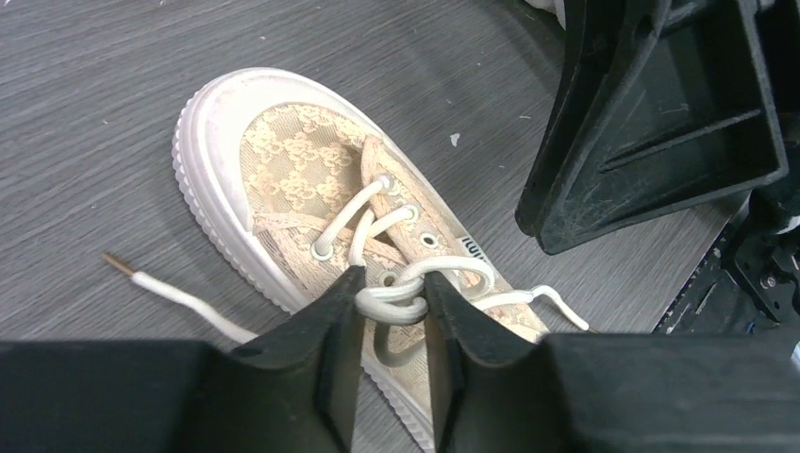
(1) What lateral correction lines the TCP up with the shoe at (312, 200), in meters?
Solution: The left/right displacement of the shoe at (312, 200) relative to the tool tip is 0.037 m to the left.
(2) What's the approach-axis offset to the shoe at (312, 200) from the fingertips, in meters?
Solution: Along where the gripper points, the separation between its tips and the shoe at (312, 200) is 0.048 m.
